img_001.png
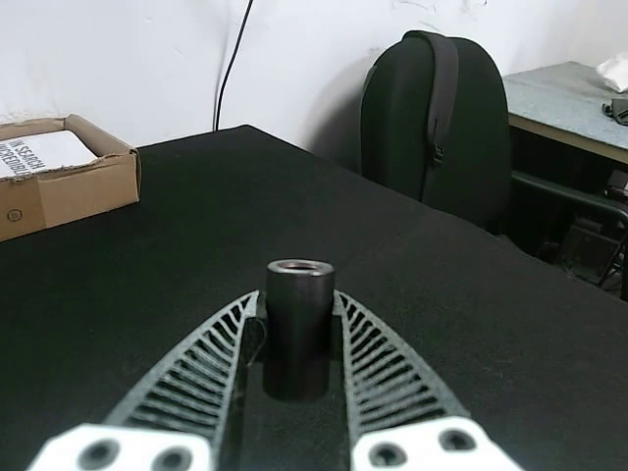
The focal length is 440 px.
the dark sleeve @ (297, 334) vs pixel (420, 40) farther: pixel (420, 40)
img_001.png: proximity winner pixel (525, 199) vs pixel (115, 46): pixel (115, 46)
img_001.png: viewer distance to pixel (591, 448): 0.252m
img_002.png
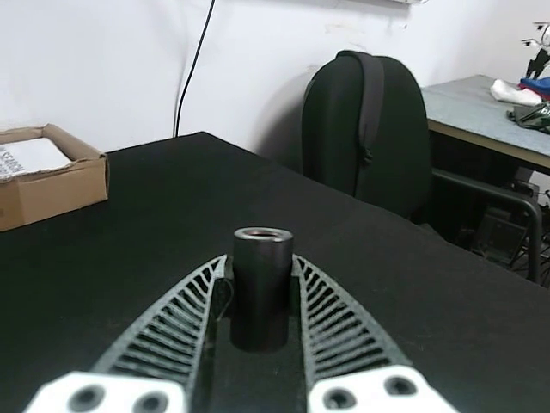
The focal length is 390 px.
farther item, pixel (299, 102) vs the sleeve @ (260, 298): pixel (299, 102)
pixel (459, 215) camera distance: 1.338m
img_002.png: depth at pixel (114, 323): 0.281m
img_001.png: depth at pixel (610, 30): 2.118m
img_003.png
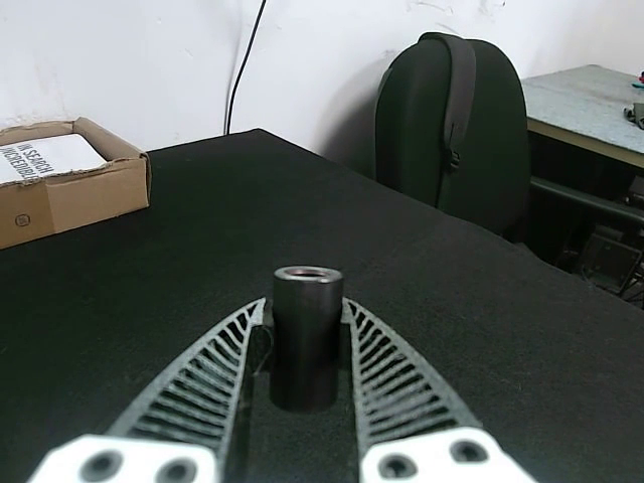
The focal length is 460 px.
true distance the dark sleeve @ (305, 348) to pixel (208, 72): 0.529m
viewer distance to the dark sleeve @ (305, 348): 0.126m
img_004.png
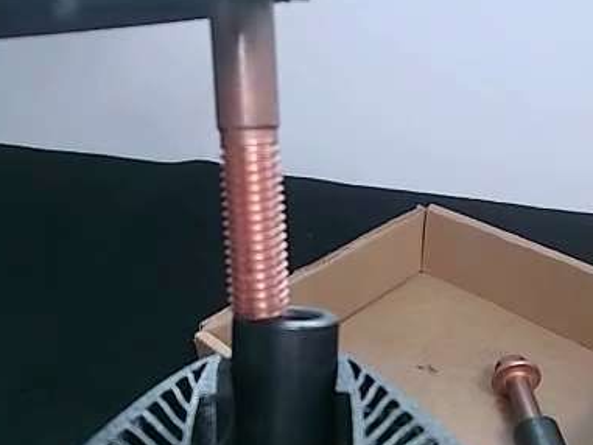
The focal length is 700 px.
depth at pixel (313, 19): 0.478m
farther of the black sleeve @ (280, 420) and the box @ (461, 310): the box
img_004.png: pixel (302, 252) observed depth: 0.469m
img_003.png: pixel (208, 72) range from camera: 0.579m
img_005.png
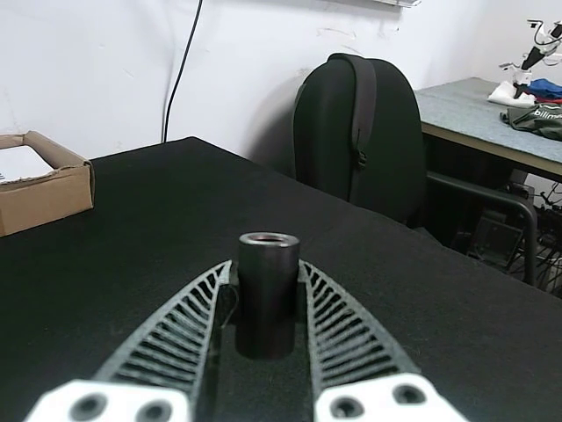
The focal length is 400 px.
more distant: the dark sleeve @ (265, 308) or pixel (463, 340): pixel (463, 340)
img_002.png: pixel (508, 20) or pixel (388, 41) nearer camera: pixel (388, 41)
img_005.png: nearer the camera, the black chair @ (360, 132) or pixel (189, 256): pixel (189, 256)
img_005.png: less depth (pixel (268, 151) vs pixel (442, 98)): pixel (268, 151)
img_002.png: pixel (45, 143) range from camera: 0.428m
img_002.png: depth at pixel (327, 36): 0.962m
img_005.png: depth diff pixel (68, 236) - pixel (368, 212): -0.119m
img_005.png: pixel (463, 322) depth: 0.334m
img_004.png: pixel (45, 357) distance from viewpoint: 0.398m
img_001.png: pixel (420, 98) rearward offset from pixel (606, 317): 0.462m
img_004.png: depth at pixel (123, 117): 0.586m
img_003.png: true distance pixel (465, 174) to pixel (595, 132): 0.486m
